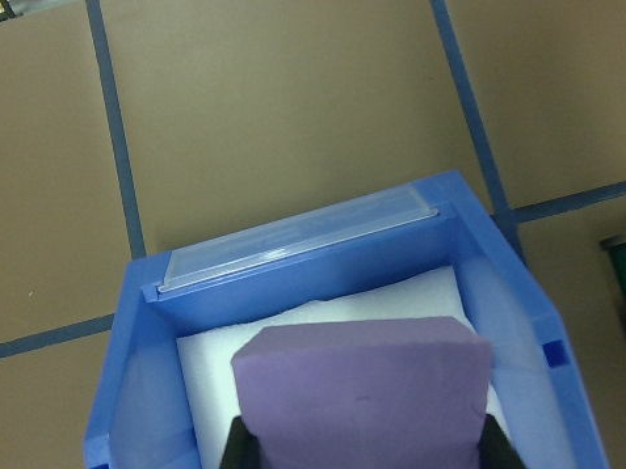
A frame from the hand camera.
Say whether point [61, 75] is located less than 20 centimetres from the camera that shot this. No
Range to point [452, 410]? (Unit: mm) 137 millimetres
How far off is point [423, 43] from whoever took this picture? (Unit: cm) 42 centimetres
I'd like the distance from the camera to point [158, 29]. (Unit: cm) 44 centimetres
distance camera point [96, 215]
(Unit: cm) 42 centimetres
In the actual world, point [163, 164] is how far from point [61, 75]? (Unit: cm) 11 centimetres
